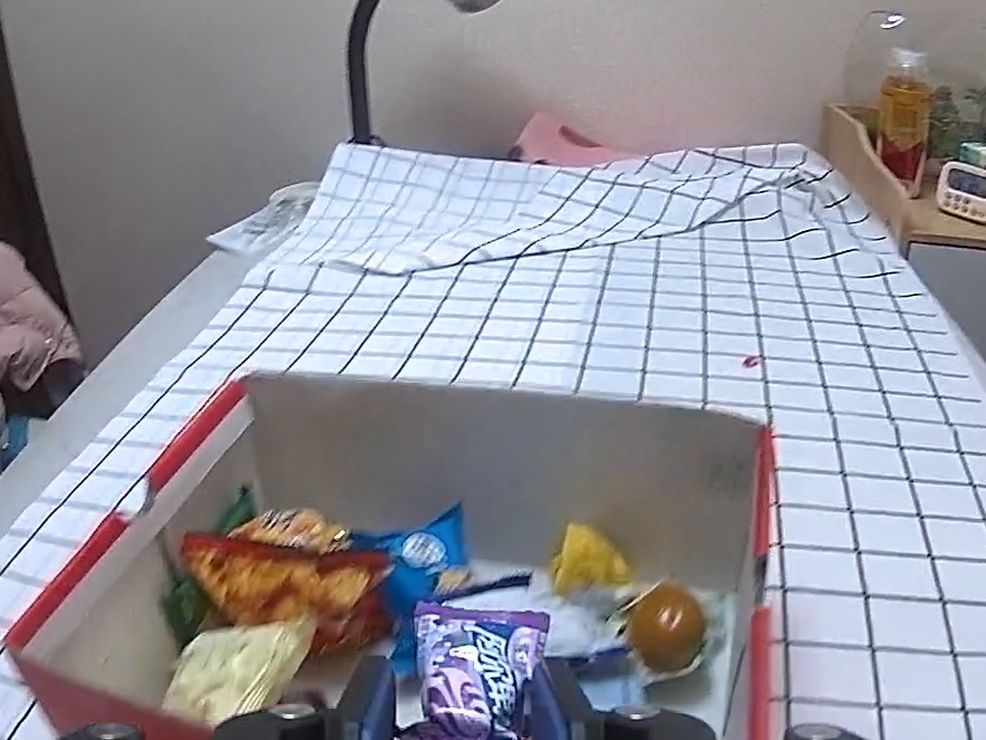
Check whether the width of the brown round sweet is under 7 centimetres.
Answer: yes
